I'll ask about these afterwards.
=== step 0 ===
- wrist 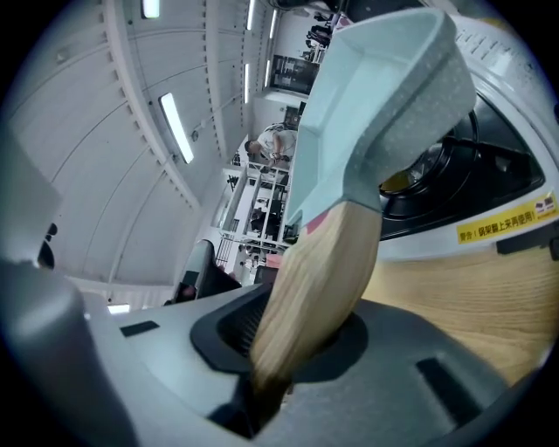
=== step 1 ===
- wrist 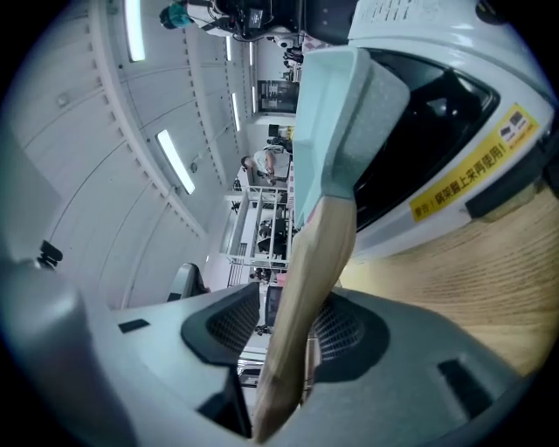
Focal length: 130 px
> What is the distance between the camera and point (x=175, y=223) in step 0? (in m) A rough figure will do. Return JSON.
{"estimate_m": 2.4}
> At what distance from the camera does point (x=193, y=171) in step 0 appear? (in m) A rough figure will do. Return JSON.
{"estimate_m": 2.7}
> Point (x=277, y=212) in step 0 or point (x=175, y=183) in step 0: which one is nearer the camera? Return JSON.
{"estimate": "point (x=175, y=183) in step 0"}
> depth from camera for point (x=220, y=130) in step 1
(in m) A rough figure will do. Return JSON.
{"estimate_m": 3.4}
